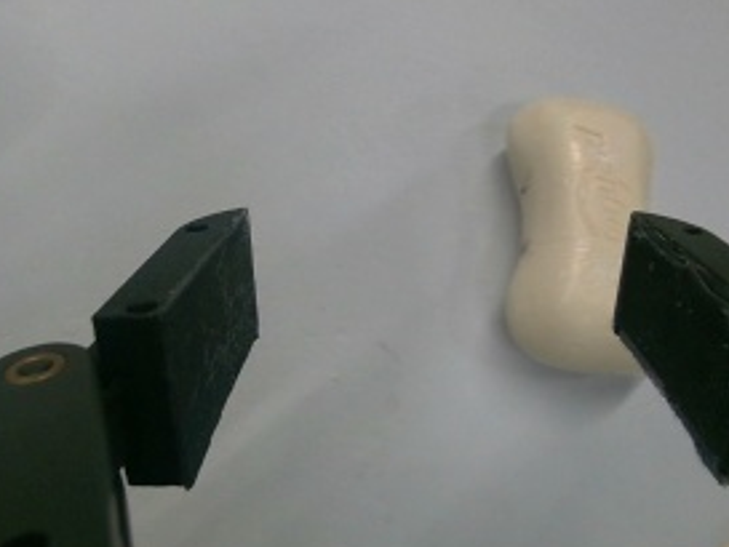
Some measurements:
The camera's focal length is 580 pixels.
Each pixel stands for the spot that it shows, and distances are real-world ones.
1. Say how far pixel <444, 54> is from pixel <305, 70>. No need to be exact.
6 centimetres
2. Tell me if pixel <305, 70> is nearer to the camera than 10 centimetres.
No
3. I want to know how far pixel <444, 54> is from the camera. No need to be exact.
22 centimetres
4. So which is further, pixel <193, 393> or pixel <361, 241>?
Pixel <361, 241>
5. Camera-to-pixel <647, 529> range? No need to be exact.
17 centimetres
